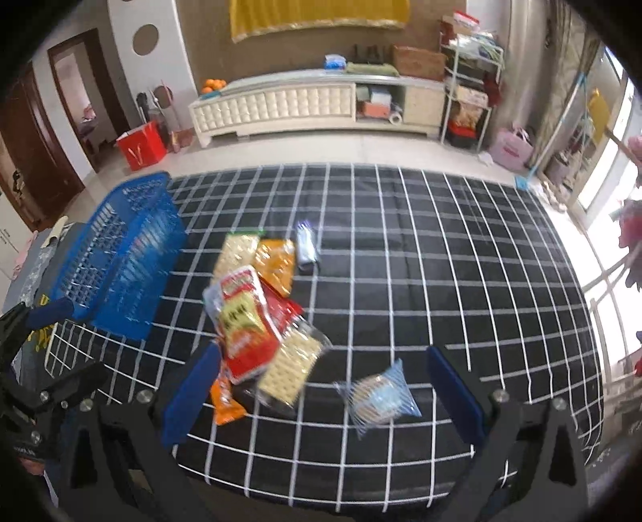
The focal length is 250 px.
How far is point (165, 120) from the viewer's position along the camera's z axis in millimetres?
1500

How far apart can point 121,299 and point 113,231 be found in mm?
212

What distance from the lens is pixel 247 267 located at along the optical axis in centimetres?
32.5

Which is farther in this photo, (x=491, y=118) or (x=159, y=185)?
(x=491, y=118)

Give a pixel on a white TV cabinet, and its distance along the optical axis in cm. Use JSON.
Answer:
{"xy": [313, 104], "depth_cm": 130.0}

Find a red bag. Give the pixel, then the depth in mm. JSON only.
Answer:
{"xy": [141, 147], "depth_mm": 1384}

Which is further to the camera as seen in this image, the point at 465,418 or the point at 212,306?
the point at 212,306

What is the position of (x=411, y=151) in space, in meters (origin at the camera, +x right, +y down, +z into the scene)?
(0.545, -0.740, 1.306)

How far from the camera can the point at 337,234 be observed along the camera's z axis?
37.6 centimetres

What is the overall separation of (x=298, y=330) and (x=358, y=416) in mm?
118

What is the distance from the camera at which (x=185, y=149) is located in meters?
1.603

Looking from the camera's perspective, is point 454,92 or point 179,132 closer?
point 454,92

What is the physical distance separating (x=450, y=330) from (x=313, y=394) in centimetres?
18.6

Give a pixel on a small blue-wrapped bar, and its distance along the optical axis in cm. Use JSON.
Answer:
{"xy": [307, 248], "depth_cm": 33.7}

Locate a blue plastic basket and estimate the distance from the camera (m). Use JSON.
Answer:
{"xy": [116, 256], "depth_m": 0.219}

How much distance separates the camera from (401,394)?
0.221 m

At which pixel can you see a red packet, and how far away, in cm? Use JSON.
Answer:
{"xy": [244, 321], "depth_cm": 27.7}

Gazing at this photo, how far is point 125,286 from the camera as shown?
0.803 feet

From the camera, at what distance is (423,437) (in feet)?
0.685

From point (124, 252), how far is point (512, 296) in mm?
543

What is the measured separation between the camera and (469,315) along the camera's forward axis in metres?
0.285

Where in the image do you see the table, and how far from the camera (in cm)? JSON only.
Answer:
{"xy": [441, 261], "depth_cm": 33.5}

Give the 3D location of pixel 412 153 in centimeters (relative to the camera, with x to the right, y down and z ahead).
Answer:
(54.6, -72.3, 129.5)
